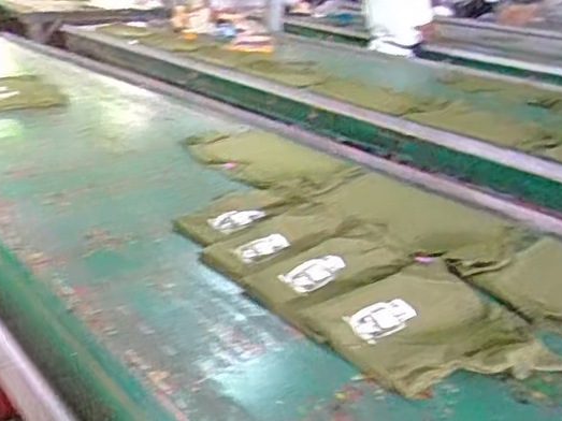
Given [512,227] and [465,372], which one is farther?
[512,227]

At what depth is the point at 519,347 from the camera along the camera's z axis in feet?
3.495

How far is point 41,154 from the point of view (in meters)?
1.831

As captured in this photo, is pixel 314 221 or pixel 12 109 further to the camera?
pixel 12 109

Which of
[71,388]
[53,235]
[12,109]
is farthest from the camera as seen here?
[12,109]

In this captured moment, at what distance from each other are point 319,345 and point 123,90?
1992 mm

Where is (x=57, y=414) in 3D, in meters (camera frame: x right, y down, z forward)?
(-0.317, 0.289, 0.856)

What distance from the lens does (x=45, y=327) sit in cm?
105.9

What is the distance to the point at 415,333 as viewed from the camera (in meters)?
1.077

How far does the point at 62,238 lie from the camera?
1.294 metres

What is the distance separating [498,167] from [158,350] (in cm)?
150.1

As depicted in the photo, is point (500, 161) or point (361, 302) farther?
point (500, 161)

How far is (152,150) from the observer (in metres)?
1.973

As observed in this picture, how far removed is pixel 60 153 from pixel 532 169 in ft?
4.943

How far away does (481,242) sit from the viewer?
139.5 cm

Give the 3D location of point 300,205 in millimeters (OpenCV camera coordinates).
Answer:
(49, -12, 1538)

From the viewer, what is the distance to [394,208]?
62.24 inches

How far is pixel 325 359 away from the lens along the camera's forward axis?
102.3 centimetres

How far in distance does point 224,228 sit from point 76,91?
1.440 meters

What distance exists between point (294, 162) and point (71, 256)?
0.851 m

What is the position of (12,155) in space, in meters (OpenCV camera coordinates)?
(-0.807, -0.166, 1.809)

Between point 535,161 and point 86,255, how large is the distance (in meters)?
1.462

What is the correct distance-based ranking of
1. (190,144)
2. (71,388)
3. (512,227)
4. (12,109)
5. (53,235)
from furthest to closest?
(12,109), (190,144), (512,227), (53,235), (71,388)
